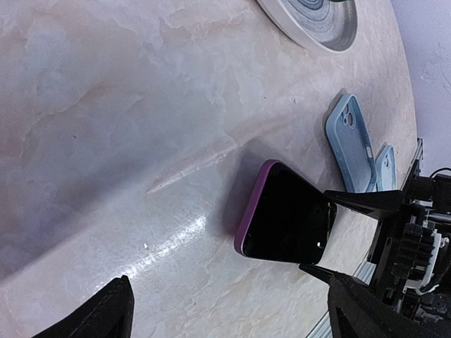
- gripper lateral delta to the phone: 1.8 inches right
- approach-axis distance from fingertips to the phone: 3.4 inches
